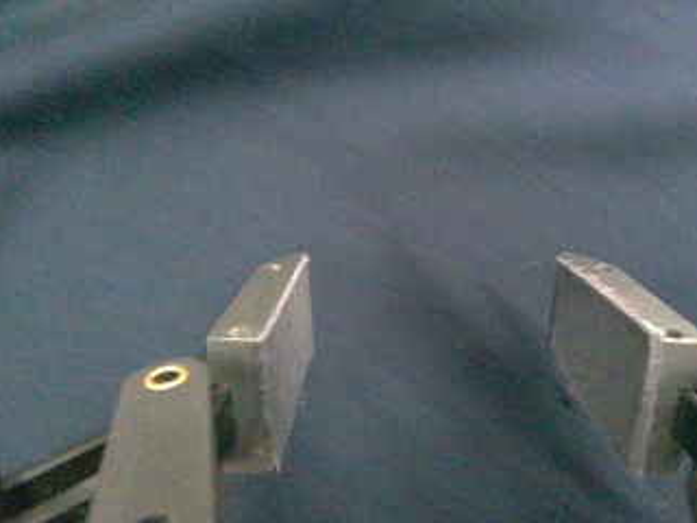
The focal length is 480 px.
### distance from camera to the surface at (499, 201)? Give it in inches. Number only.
6.1

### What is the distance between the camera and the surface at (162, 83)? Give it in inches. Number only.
7.1

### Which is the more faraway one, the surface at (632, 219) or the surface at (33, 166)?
surface at (33, 166)

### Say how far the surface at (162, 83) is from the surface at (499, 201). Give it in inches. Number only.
5.1

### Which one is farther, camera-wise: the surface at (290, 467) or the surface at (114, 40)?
surface at (114, 40)

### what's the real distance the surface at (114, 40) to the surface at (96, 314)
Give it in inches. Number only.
4.2

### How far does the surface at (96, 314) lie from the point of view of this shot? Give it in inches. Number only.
5.7

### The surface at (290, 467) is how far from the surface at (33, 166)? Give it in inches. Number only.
5.3

